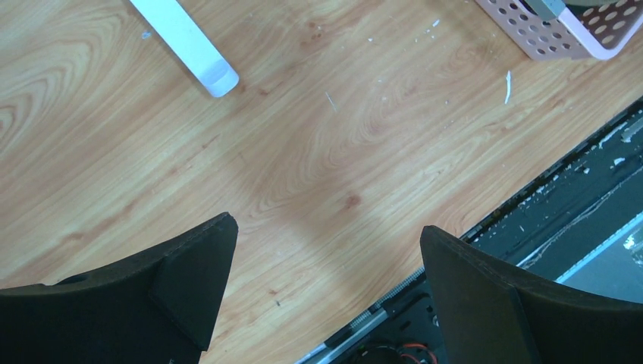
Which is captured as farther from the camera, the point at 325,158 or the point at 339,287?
the point at 339,287

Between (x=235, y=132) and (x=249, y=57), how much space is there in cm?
7.1

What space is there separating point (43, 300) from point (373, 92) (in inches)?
12.33

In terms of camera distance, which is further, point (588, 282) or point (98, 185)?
point (588, 282)

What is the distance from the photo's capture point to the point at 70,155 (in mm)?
294

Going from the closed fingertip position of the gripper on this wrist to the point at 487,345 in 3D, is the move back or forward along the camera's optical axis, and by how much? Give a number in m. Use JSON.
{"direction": "back", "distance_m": 0.064}

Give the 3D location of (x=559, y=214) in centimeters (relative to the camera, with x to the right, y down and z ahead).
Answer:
(28.3, 3.5, 39.4)

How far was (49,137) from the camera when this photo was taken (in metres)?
0.29

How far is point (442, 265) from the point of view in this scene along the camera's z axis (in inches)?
4.72

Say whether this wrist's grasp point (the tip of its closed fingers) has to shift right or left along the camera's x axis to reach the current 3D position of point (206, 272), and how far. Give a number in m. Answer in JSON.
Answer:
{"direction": "left", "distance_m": 0.042}

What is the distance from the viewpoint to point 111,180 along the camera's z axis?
30.4cm

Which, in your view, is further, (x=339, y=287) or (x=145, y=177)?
(x=339, y=287)

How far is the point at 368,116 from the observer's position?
333mm

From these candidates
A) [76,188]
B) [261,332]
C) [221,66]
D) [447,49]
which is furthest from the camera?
[261,332]

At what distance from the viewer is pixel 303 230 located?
34.5 centimetres

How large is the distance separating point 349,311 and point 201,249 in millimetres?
297

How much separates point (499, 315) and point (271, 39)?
295 mm

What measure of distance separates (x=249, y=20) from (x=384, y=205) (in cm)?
22.5

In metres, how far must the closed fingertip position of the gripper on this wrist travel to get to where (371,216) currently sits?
0.21

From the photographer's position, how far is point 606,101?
37.5 centimetres

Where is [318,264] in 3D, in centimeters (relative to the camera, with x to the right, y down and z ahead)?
(-1.0, 8.5, 35.5)

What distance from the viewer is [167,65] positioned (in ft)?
0.96

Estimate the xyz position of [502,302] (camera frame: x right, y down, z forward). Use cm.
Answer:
(4.2, 2.8, 7.8)

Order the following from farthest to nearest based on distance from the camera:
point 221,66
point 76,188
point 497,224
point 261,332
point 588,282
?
1. point 588,282
2. point 497,224
3. point 261,332
4. point 76,188
5. point 221,66

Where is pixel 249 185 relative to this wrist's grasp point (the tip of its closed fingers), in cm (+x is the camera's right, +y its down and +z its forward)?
(-7.7, -1.9, 17.7)

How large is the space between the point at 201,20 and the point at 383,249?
0.29 meters

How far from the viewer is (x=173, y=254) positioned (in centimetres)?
9.6
